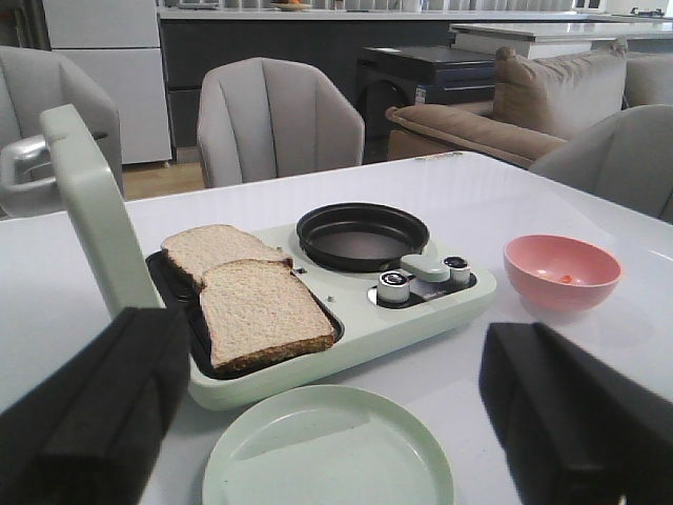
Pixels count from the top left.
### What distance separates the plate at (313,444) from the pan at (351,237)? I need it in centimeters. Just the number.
29.8

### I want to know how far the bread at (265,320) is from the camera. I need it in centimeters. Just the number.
46.4

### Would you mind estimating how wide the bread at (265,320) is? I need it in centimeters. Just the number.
10.1

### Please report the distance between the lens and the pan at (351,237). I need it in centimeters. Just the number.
67.2

